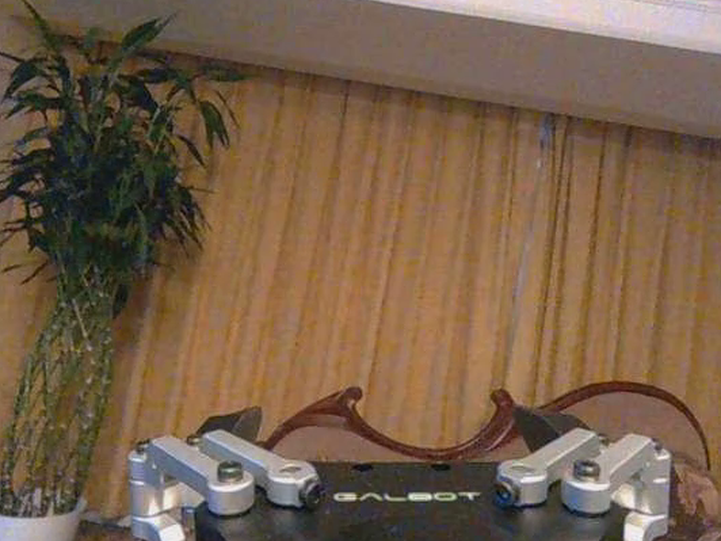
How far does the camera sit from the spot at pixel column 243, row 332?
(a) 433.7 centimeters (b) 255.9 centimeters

(b) 255.9 centimeters

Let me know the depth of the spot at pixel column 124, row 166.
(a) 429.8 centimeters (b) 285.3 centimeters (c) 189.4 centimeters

(c) 189.4 centimeters

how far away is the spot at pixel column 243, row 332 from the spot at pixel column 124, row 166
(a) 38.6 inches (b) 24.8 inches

(a) 38.6 inches

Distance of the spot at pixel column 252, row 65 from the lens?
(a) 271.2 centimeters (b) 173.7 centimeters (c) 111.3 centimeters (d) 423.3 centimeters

(a) 271.2 centimeters

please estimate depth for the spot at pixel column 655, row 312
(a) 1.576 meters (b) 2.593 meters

(b) 2.593 meters

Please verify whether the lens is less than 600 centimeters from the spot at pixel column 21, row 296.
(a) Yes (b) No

(a) Yes

